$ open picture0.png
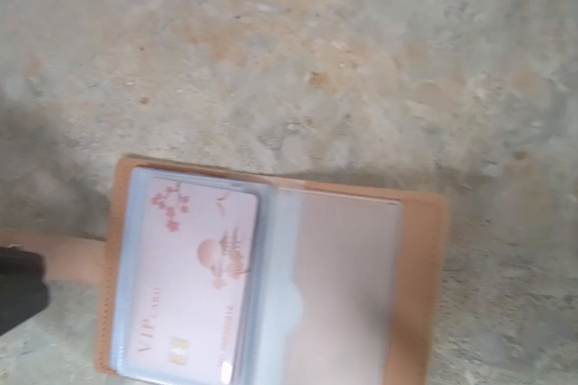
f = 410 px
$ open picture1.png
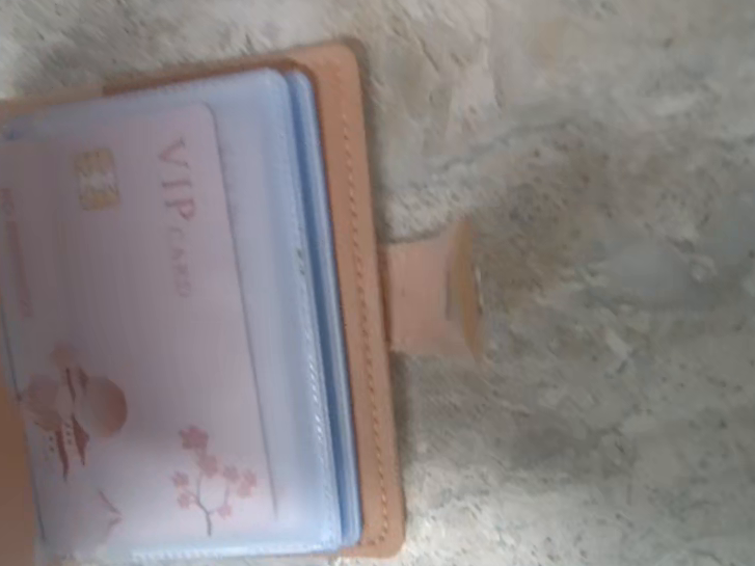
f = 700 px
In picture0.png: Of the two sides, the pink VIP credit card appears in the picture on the left.
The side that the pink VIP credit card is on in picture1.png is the left.
